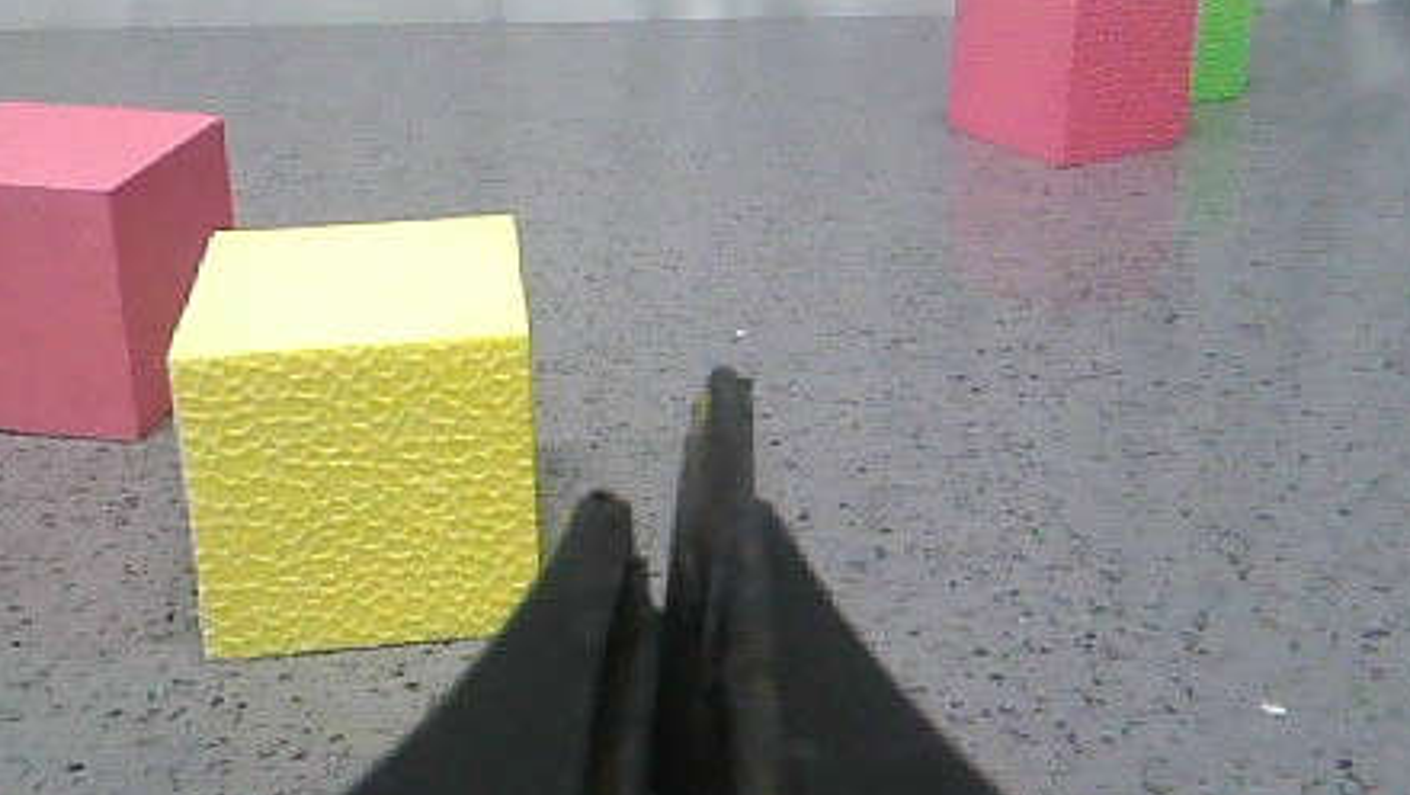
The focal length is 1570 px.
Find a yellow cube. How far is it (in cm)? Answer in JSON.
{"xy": [354, 402], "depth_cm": 26.5}
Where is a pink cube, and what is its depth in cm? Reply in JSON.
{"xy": [33, 229], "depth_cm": 34.4}
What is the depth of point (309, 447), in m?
0.267
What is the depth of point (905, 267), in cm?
45.9
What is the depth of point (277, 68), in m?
0.694
